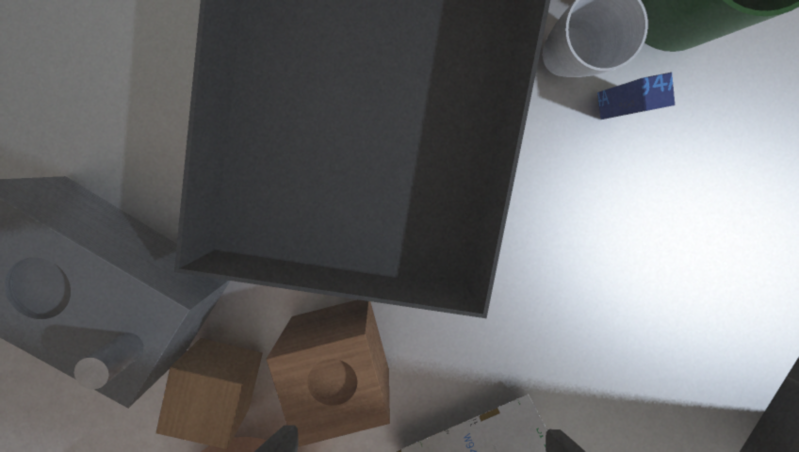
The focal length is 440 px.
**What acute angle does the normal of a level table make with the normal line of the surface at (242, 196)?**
0°

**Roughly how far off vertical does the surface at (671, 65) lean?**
90°

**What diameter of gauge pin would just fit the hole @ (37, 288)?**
40 millimeters

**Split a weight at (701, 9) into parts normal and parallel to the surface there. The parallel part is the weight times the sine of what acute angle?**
90°

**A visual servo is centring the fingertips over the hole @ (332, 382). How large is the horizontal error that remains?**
82 millimeters

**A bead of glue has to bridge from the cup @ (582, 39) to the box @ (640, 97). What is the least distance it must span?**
14 millimeters

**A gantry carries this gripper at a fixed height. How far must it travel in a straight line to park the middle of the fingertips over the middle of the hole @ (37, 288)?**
224 millimeters

